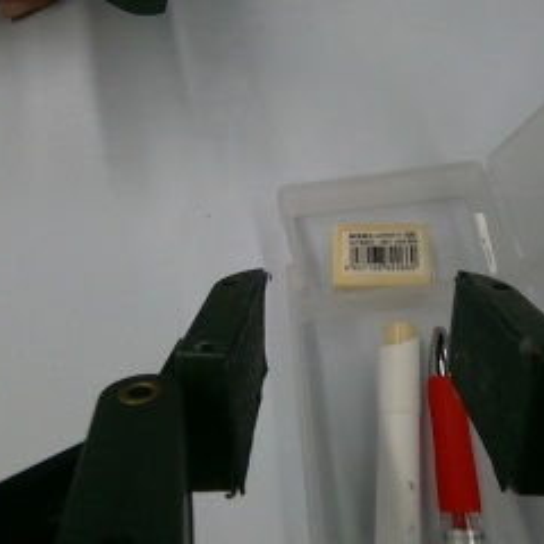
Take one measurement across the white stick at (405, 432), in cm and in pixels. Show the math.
Physical span ~ 1.2 cm
Endpoints: (379, 432), (420, 432)
Apparent span = 420 - 379 = 41 px
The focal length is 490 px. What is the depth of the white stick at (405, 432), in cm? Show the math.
Depth = focal length * physical span / apparent span = 490 * 1.2 / 41 = 14.3 cm
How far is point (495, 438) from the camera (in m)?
0.081
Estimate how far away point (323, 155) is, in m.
0.199
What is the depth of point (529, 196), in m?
0.150
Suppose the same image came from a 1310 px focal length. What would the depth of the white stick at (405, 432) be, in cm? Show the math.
Depth = focal length * physical span / apparent span = 1310 * 1.2 / 41 = 38.3 cm
